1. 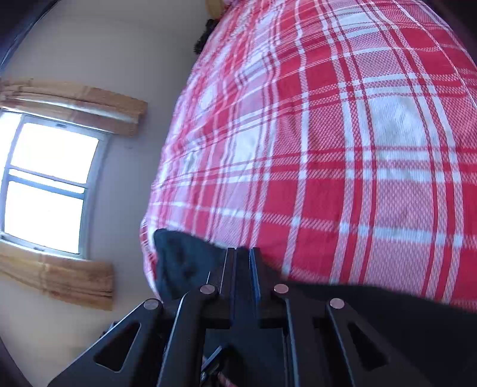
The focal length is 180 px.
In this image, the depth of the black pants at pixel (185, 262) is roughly 0.247 m.
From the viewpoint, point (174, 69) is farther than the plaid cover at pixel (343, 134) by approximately 1.107 m.
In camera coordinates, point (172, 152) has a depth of 0.458 m.
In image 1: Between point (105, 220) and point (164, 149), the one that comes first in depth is point (164, 149).
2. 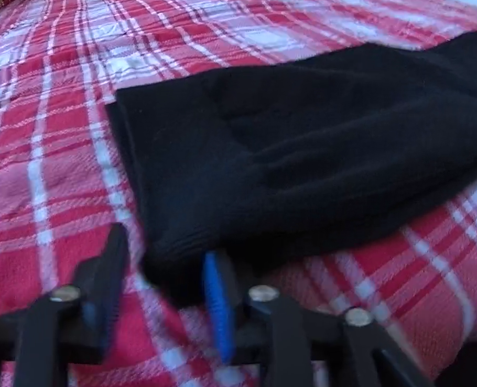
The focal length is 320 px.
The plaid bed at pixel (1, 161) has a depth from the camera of 0.158 m.
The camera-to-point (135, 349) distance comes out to 0.097 m.
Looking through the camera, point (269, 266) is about 0.128 m away.
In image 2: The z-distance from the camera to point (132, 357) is 0.095 m.
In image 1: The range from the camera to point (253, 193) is 0.196 m.
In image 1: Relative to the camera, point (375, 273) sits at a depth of 0.089 m.
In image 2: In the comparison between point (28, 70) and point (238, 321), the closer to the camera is point (238, 321).
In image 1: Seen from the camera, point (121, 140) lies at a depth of 1.095 m.
